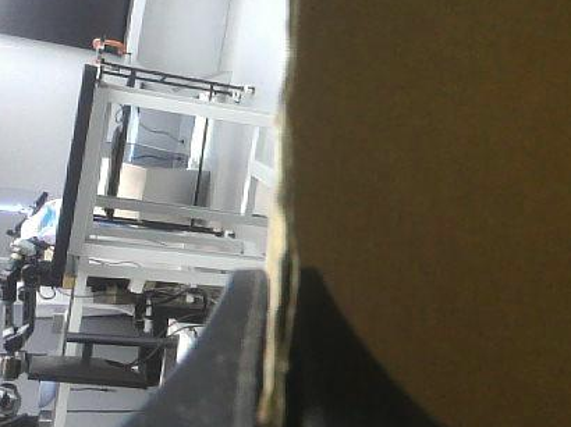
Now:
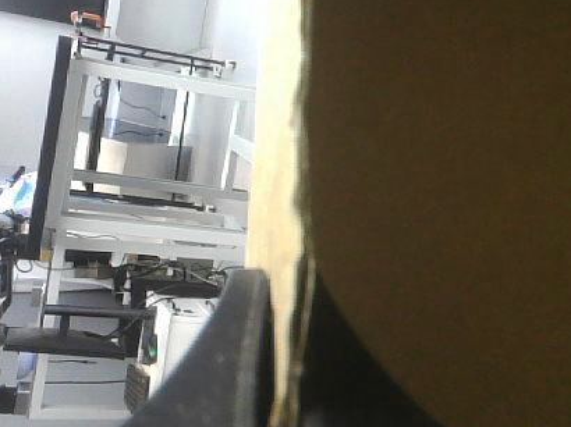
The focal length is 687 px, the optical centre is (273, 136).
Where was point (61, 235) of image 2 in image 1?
[84, 262]
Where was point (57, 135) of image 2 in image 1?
[82, 161]
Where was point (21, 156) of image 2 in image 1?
[44, 181]
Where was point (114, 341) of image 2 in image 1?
[136, 369]
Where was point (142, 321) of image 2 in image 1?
[164, 350]
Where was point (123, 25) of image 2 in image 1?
[144, 51]
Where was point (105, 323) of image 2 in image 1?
[127, 351]
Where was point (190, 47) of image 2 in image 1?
[209, 72]
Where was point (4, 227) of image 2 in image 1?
[28, 254]
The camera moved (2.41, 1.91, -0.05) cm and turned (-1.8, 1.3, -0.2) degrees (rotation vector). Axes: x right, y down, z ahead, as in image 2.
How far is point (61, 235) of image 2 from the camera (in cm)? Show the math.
Same point in image 1: (84, 262)
Lens distortion: small
With the camera's turn undone = (84, 262) rotated by (1.8, -1.3, 0.2) degrees = (68, 240)
Disparity in x = 68 - 61 = 7 px, too small to triangulate
Depth: about 260.5 cm
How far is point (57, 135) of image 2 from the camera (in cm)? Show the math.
Same point in image 1: (82, 161)
Lens distortion: small
With the camera's turn undone = (82, 161) rotated by (1.8, -1.3, 0.2) degrees = (65, 139)
Disparity in x = 65 - 57 = 8 px, too small to triangulate
Depth: about 243.5 cm
